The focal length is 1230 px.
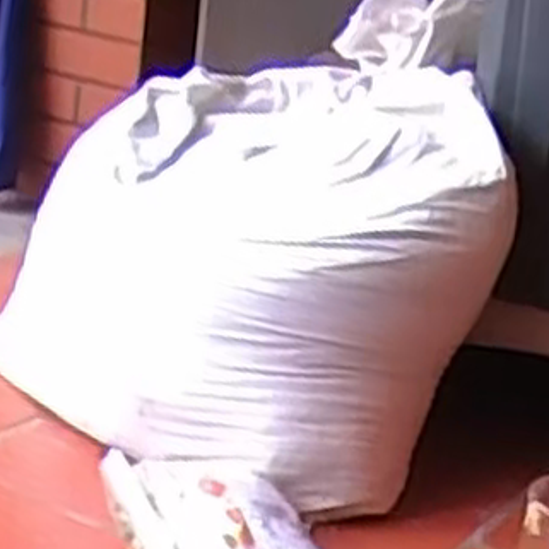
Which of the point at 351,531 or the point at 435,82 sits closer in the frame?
the point at 351,531

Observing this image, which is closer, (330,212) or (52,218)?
(330,212)

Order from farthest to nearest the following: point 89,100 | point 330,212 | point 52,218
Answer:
1. point 89,100
2. point 52,218
3. point 330,212

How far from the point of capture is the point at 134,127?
1.25 metres

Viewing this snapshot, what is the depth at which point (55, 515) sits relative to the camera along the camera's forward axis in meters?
0.99

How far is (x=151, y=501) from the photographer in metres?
0.90

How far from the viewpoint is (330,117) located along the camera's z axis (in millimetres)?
1206

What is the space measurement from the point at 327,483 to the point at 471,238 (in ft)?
0.80

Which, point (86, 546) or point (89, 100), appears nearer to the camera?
point (86, 546)

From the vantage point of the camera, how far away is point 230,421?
3.311 feet

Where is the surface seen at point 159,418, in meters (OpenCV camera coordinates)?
(-0.094, 0.119, 1.026)

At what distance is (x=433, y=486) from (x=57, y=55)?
3.313 feet

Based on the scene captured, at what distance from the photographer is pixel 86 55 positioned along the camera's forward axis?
1853 mm

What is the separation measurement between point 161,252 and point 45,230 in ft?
0.62

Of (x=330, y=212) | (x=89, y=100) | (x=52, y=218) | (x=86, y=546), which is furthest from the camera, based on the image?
(x=89, y=100)

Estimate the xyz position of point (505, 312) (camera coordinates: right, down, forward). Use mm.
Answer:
(222, 36, 1173)

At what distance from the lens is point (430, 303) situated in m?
1.04

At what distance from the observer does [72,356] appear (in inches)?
46.38

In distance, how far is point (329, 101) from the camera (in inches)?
48.81

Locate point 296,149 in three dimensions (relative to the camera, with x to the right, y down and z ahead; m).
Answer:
(0.021, -0.117, 1.170)

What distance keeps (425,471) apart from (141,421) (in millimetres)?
290

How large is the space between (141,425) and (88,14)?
0.96 meters

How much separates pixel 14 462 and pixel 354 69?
1.801 feet
